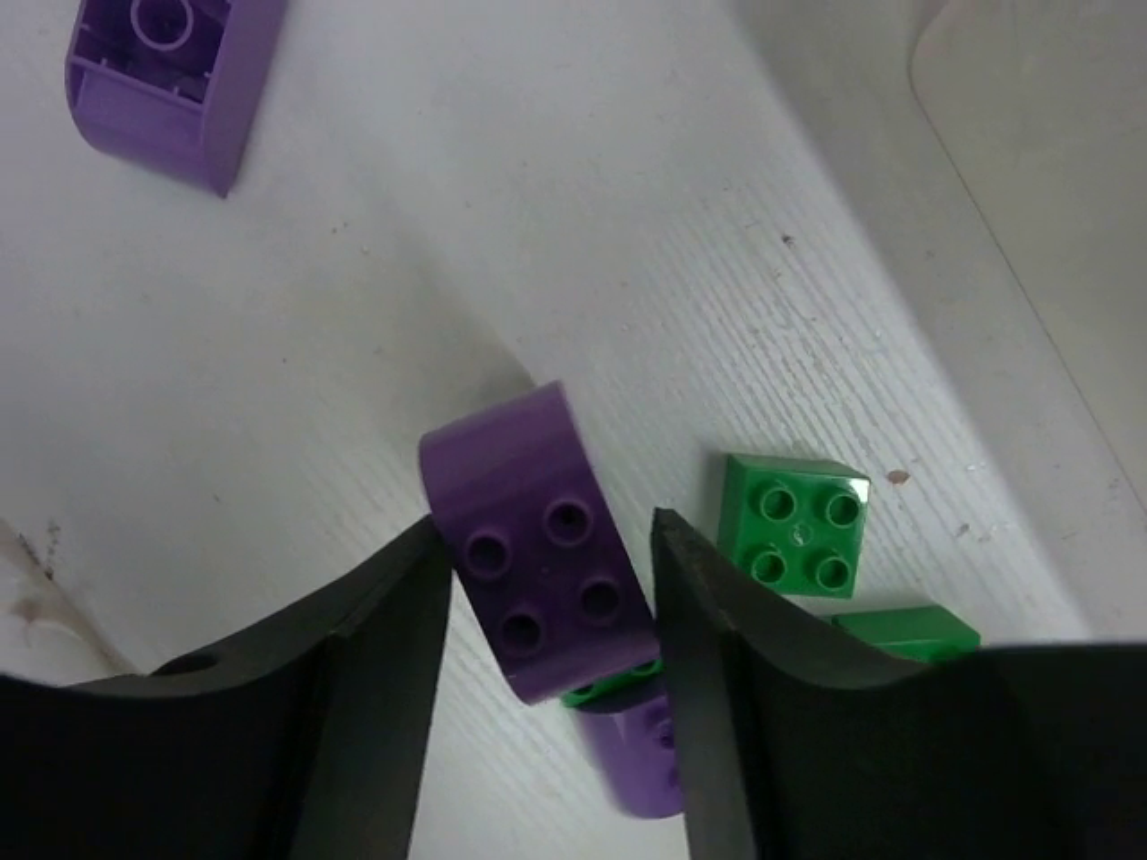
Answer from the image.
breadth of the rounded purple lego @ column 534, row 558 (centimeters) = 3.0
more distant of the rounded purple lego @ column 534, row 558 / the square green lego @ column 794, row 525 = square green lego
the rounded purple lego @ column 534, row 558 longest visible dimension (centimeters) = 5.7
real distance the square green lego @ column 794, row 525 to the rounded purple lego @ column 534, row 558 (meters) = 0.074
